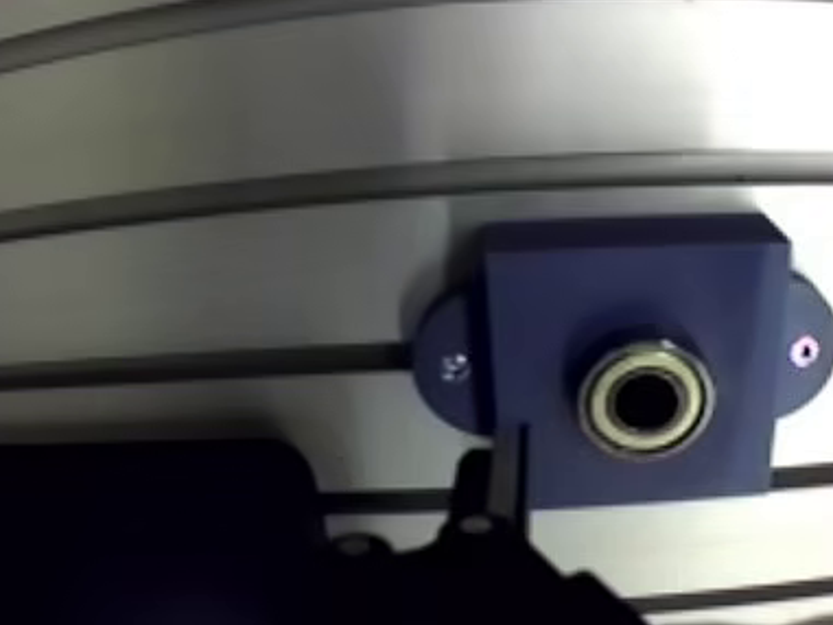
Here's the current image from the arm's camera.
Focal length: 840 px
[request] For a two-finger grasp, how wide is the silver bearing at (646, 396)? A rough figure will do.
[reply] approximately 3cm
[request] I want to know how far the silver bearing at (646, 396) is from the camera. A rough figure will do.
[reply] approximately 21cm
